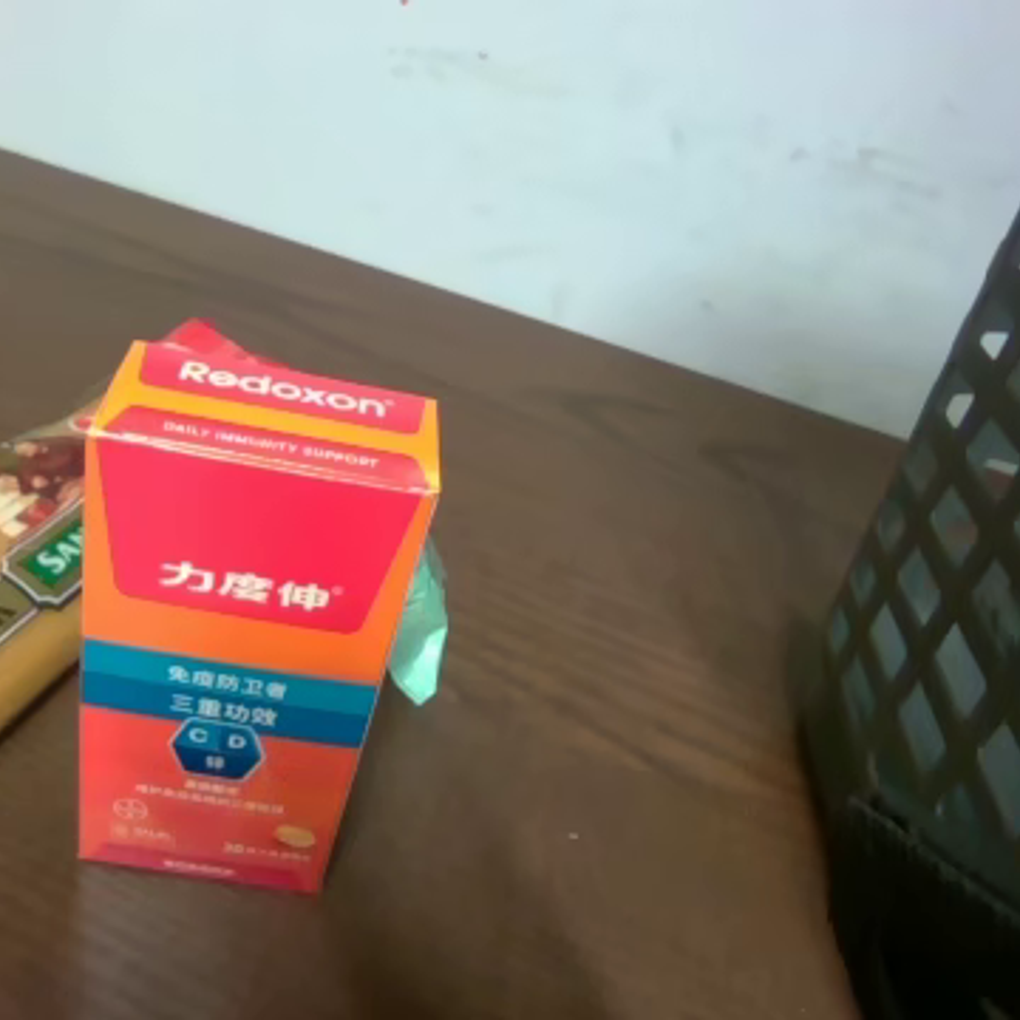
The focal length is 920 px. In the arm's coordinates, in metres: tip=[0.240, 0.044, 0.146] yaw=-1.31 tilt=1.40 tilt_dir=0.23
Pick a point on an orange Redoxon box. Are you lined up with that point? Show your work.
Orange Redoxon box: pixel (262, 613)
Going straight down, the gripper lands: below the image
Error right in the image ≈ -0.015 m
Error up in the image ≈ 0.089 m
Image right, in the arm's axes = (cos(yaw), sin(yaw)) = (cos(-1.31), sin(-1.31)) = (0.258, -0.966)
Image up, in the arm's axes = (-sin(yaw), cos(yaw)) = (0.966, 0.258)
Move = error right · image right + error up · image up = -0.015 · (0.258, -0.966) + 0.089 · (0.966, 0.258) = (0.082, 0.037) m
New position = tip + move = (0.240, 0.044) + (0.082, 0.037) = (0.322, 0.081) m
Distance to move = √(0.082² + 0.037²) = 0.090 m
Lined up (within 0.02 m)? 0.090 ≥ 0.02, so no
